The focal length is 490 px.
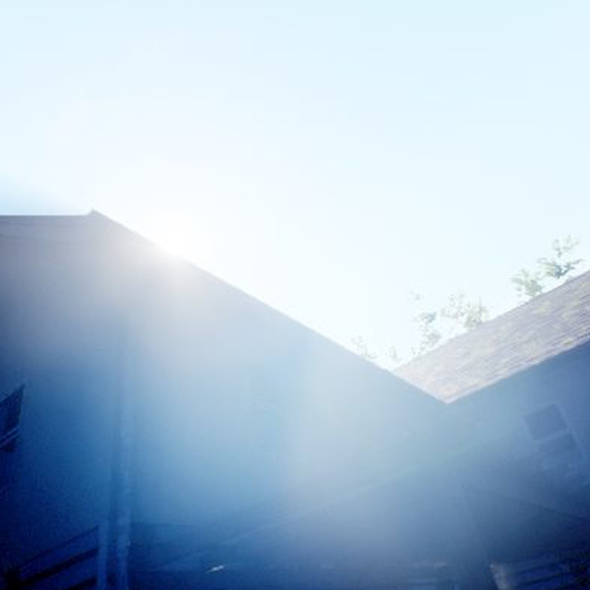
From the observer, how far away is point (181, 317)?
6838mm

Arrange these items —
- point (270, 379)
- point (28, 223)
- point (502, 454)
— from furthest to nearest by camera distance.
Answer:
point (270, 379)
point (28, 223)
point (502, 454)

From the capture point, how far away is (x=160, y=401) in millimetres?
5762

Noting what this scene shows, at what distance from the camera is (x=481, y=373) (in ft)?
44.7

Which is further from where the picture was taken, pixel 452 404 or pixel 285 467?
pixel 452 404

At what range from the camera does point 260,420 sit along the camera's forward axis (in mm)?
10686

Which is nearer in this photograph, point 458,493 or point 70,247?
point 458,493

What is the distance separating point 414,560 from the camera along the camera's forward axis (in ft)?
24.6

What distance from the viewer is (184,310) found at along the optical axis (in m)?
6.97

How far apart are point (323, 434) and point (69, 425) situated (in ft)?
13.3

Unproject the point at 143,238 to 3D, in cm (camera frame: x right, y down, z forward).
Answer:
(-195, -71, 636)

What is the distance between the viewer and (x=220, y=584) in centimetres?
504

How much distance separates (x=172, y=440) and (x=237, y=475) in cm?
105

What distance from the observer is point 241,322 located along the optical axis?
7957mm

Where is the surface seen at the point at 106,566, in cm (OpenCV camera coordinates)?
(-166, 241, 430)

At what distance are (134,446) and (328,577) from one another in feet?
10.7

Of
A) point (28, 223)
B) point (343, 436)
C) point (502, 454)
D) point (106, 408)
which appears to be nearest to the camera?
point (502, 454)

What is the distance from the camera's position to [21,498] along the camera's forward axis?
5.77m

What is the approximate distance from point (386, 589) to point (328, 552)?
2.17 metres

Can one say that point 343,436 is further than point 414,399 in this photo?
No

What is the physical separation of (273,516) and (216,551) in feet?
5.59

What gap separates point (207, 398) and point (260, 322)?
203 cm

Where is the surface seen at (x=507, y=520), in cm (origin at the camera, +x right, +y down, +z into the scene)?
(278, 297, 618)
